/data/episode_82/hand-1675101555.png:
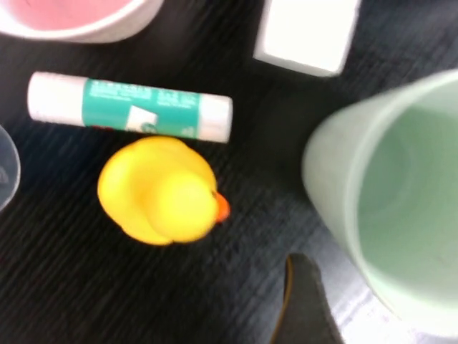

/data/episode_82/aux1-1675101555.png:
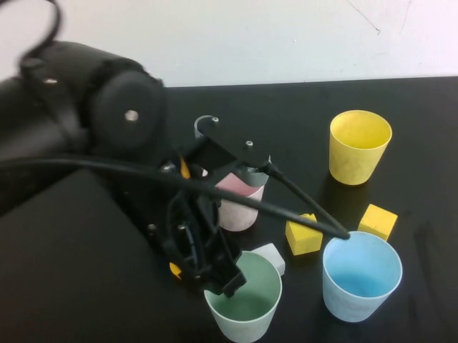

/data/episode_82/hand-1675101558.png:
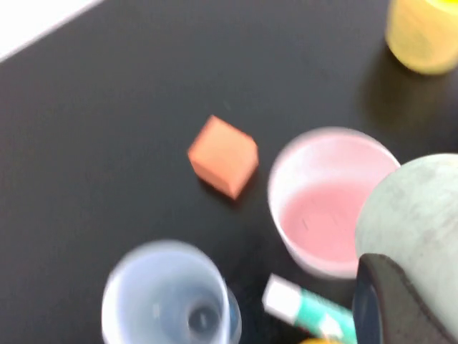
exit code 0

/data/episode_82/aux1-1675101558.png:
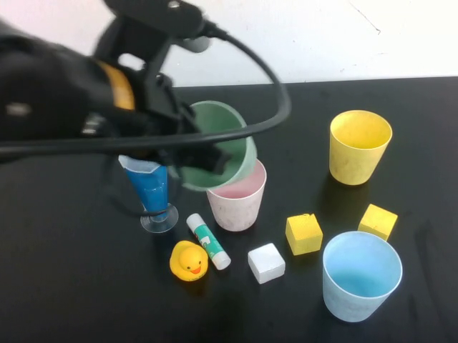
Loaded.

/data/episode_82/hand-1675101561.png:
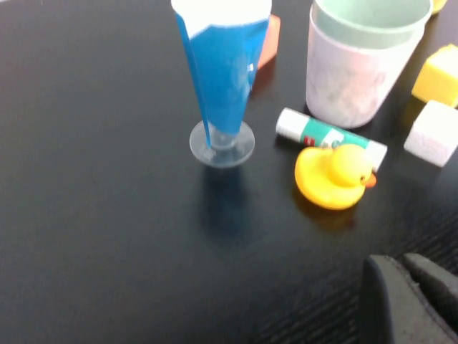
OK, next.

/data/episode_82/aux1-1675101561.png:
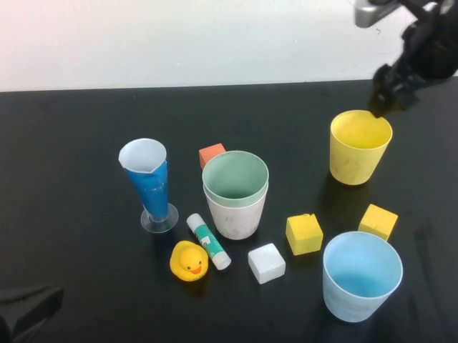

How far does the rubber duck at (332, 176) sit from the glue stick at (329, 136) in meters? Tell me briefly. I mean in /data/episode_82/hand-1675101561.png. Close to 0.05 m.
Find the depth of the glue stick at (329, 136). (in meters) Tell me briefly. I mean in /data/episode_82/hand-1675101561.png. About 0.32 m.
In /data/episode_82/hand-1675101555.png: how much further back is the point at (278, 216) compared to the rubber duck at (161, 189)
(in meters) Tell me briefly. I'd say 0.04 m.
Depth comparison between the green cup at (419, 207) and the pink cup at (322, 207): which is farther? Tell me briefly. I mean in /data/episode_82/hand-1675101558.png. The pink cup, by depth.
